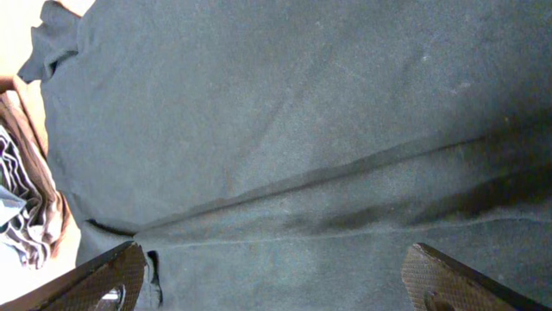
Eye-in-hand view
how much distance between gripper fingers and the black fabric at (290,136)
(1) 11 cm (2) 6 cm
1
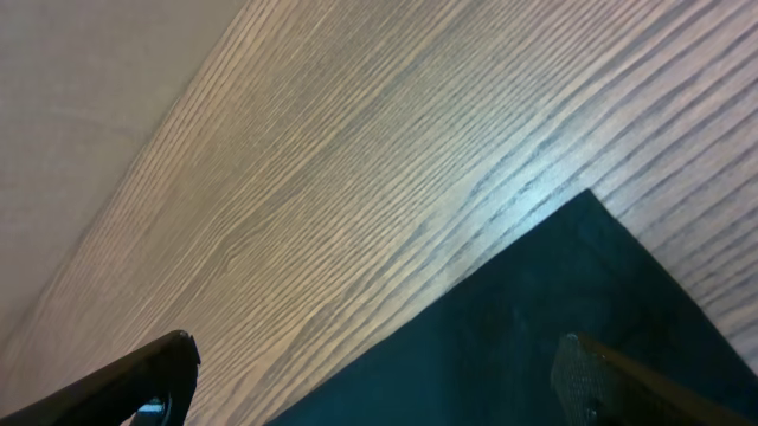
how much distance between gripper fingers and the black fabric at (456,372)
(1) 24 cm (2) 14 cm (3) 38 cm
2
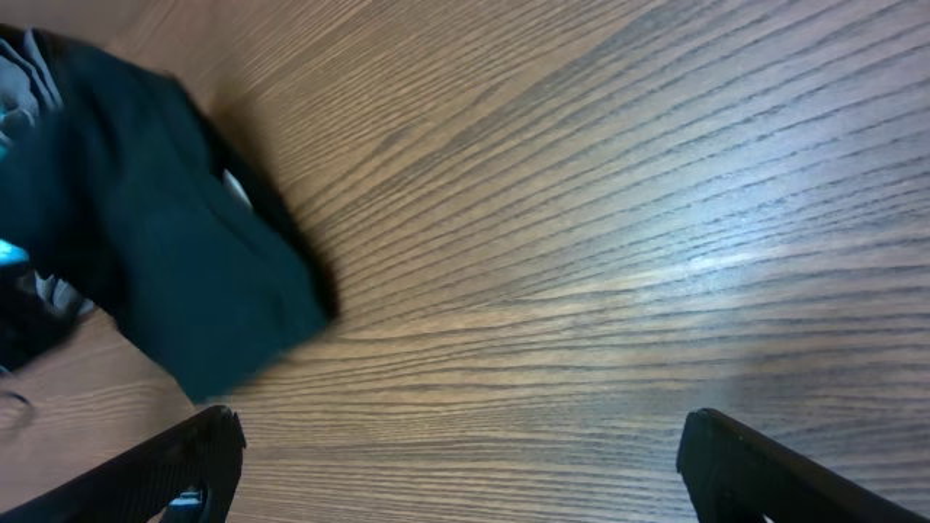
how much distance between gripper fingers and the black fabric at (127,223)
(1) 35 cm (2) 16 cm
1
